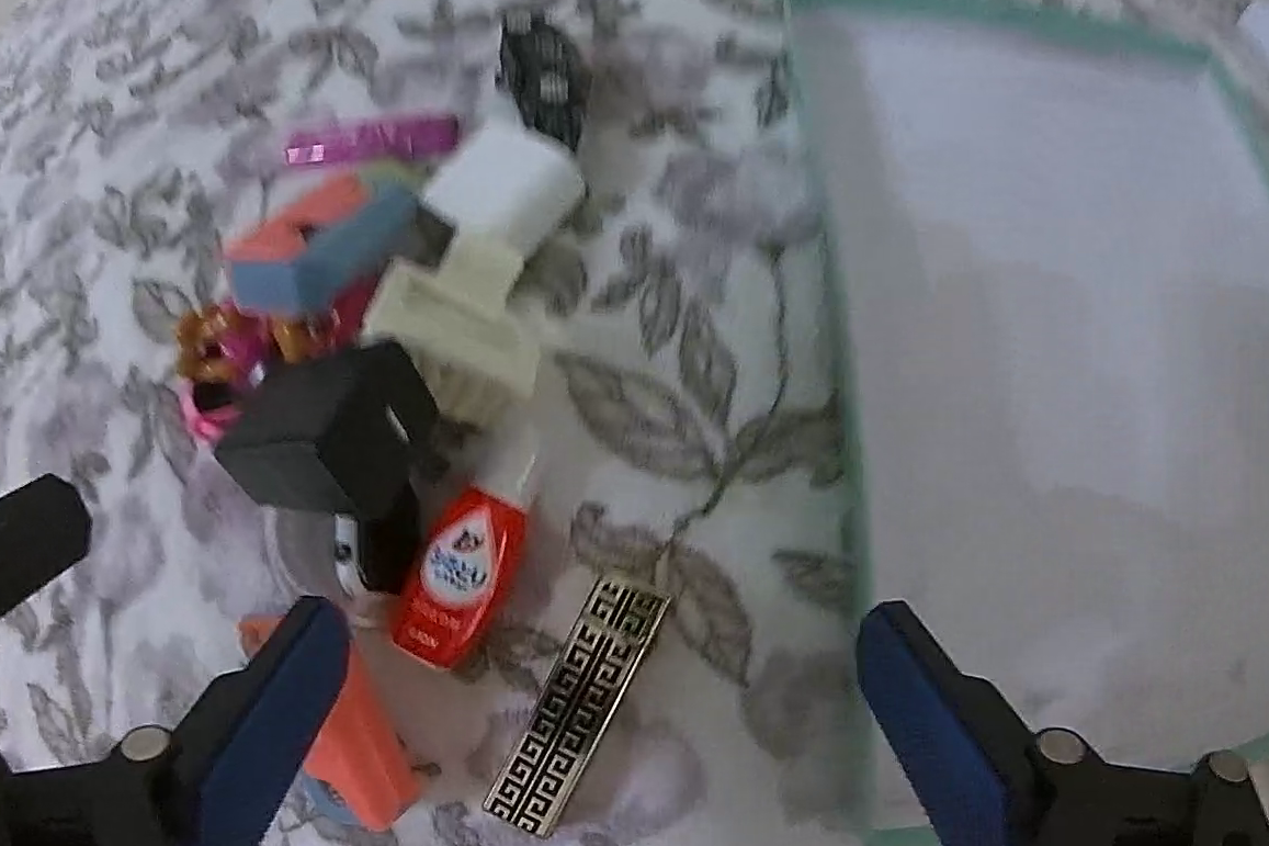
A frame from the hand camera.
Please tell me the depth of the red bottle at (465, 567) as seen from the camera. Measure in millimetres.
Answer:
180 millimetres.
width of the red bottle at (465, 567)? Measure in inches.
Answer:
1.0 inches.
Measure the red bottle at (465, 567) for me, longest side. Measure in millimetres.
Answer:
70 millimetres.
